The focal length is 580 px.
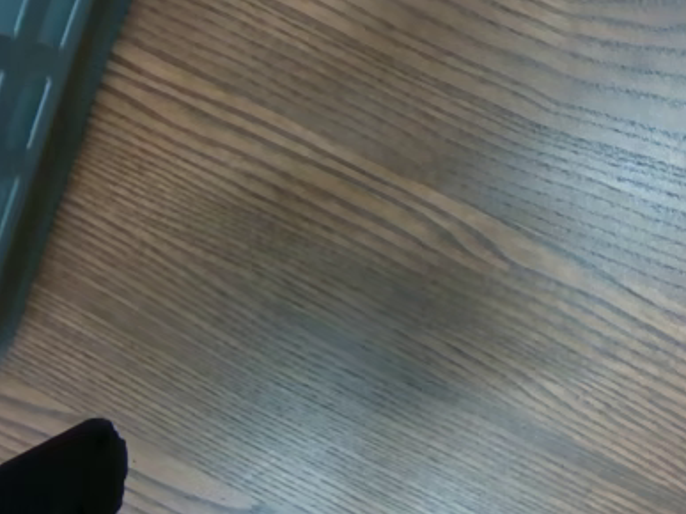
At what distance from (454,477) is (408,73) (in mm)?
172

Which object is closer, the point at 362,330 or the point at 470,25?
the point at 470,25

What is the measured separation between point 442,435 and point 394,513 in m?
0.043

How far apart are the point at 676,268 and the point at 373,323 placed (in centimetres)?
12.5

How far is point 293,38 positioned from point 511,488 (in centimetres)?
20.9

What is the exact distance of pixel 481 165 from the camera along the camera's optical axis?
0.224 metres

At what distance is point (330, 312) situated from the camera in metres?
0.247

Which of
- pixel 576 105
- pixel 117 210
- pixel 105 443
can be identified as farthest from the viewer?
pixel 117 210

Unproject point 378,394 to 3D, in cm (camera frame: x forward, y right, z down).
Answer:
(24.9, 1.6, 5.9)

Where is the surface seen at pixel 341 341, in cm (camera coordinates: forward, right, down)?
(24.8, 0.0, 3.6)

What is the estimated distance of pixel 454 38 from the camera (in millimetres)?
219

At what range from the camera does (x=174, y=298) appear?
0.860 feet

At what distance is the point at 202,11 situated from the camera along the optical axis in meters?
0.239

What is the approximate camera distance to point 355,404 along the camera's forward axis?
252 millimetres

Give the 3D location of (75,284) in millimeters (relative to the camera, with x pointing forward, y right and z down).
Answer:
(271, -116, 12)

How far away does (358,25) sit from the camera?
22.6 centimetres

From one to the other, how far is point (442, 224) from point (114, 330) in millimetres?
153

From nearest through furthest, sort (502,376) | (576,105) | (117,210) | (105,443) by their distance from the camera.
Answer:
(105,443) → (576,105) → (502,376) → (117,210)

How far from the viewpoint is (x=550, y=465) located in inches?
9.34

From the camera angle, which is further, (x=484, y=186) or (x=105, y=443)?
(x=484, y=186)

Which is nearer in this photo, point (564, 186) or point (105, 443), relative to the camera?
point (105, 443)

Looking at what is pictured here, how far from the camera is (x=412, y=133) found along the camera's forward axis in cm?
22.8

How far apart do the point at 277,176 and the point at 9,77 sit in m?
0.094
